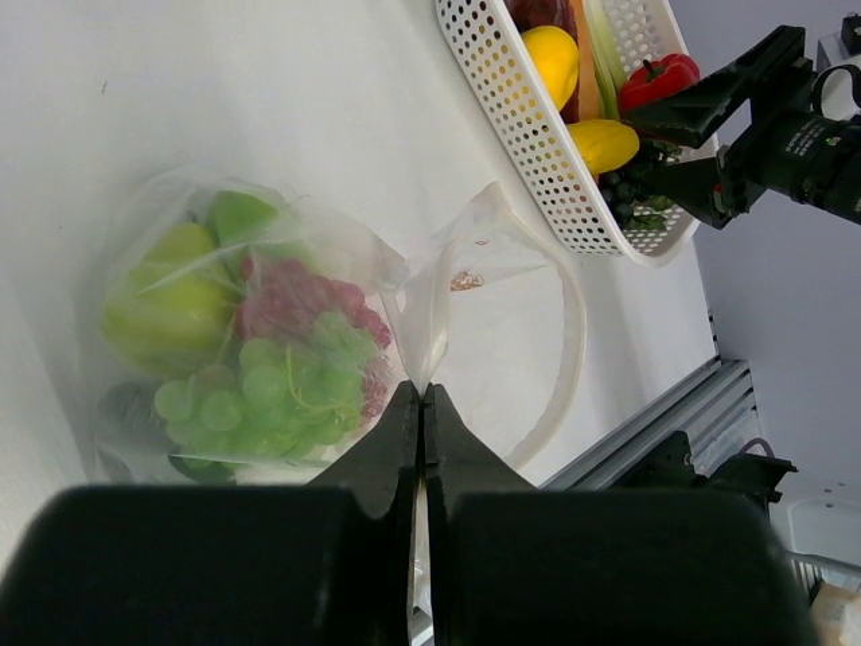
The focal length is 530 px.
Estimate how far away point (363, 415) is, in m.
0.265
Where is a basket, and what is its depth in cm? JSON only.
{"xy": [479, 30], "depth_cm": 41.5}
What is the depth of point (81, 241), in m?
0.296
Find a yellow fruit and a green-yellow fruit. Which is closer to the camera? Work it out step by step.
Yellow fruit: at (554, 53), depth ≈ 41.4 cm
Green-yellow fruit: at (166, 319), depth ≈ 27.1 cm
Depths: 27.1 < 41.4
Answer: green-yellow fruit
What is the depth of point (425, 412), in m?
0.118
